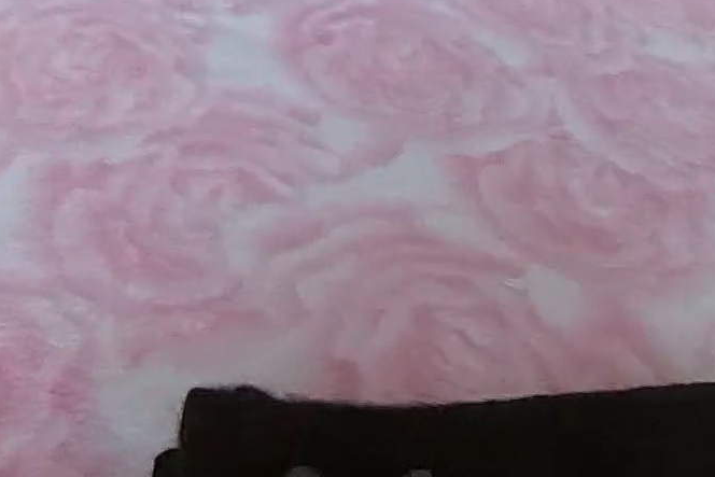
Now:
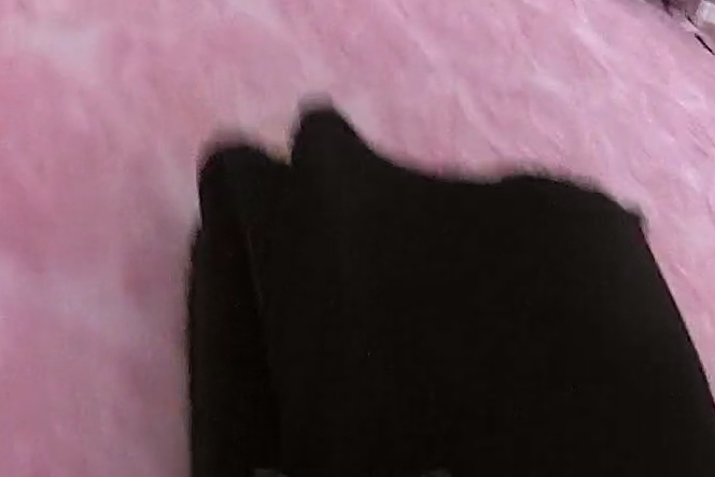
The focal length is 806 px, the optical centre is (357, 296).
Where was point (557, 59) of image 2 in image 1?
[673, 15]
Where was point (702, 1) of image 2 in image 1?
out of view
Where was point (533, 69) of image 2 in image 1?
[647, 37]
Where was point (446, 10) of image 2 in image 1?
out of view
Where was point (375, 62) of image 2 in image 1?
[432, 93]
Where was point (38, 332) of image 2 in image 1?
out of view
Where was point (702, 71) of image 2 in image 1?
out of view
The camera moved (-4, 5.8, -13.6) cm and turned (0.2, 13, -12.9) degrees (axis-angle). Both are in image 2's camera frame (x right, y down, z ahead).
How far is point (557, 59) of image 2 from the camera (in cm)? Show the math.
Match in image 1: (673, 15)
Lens distortion: too large to triangulate
Depth ≈ 65.5 cm
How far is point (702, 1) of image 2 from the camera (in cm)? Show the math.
Match in image 1: out of view, so can't triangulate
Depth ≈ 91.5 cm
